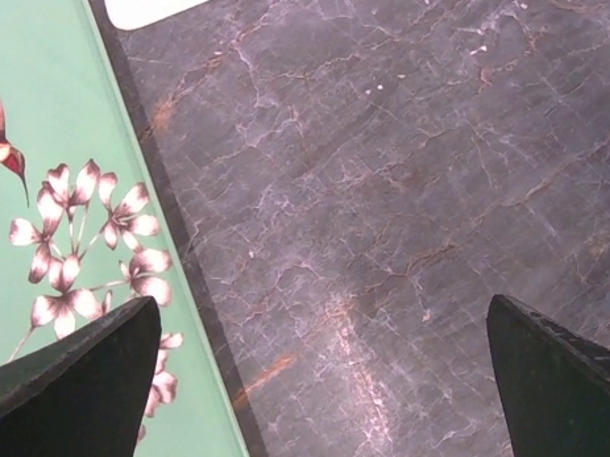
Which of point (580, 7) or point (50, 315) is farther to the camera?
point (50, 315)

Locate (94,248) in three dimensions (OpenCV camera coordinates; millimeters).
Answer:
(-129, 12, 356)

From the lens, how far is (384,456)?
310mm

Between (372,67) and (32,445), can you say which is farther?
(372,67)

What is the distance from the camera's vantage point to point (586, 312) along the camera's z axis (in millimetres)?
291

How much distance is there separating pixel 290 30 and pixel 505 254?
18.0 cm

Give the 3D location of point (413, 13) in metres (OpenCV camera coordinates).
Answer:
(0.062, -0.122, 0.324)

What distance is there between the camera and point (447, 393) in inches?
11.98

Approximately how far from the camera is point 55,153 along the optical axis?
1.206ft

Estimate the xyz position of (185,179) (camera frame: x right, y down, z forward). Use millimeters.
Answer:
(-72, -29, 350)

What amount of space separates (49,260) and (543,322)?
0.322 meters

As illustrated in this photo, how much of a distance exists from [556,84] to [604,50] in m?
0.030

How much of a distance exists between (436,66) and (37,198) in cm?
25.8

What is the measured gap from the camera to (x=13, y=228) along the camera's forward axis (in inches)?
14.59

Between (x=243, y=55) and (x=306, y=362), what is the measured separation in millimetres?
186

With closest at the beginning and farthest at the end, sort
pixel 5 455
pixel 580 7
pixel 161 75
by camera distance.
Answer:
pixel 5 455
pixel 580 7
pixel 161 75

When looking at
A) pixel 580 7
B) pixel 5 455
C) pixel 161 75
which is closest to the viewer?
pixel 5 455

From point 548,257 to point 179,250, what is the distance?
0.691 feet

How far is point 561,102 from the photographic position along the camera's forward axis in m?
0.301

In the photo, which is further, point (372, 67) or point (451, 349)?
point (372, 67)

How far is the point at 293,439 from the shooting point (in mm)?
322

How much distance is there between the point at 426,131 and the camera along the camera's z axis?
1.042ft

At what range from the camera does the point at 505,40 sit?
0.311 metres
